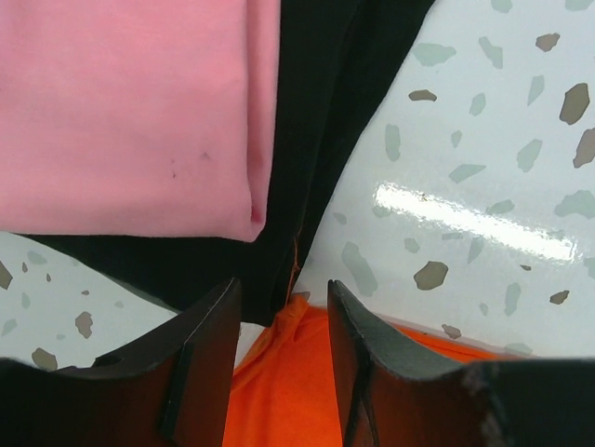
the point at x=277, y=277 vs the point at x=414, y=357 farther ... The point at x=277, y=277.
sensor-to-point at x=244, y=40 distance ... 0.143 metres.
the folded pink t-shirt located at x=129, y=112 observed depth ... 0.143 metres.
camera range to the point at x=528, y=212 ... 0.188 metres.
